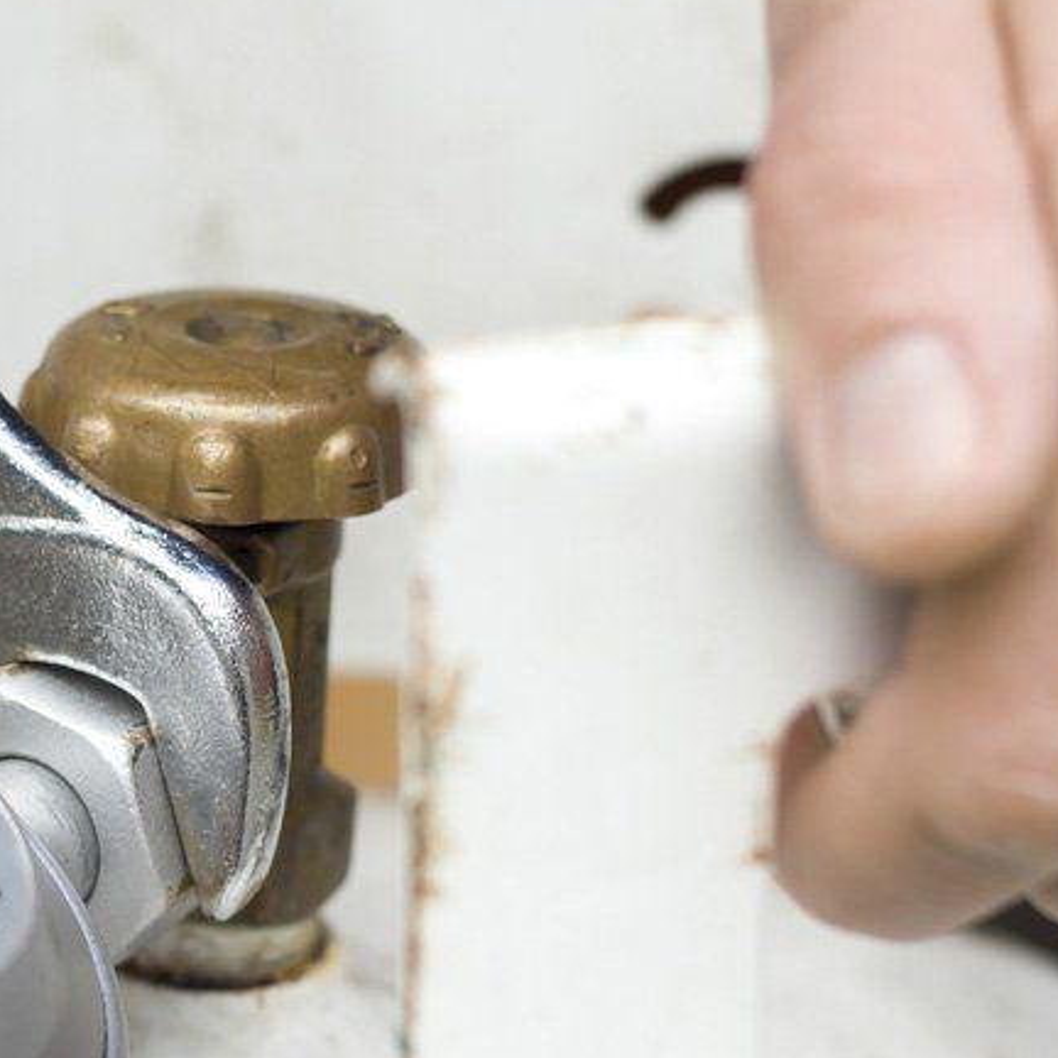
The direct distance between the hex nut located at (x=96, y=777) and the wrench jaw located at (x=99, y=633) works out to 0.017 meters.
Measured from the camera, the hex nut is 0.433 meters away.
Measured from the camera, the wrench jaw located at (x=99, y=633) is 0.440 meters away.
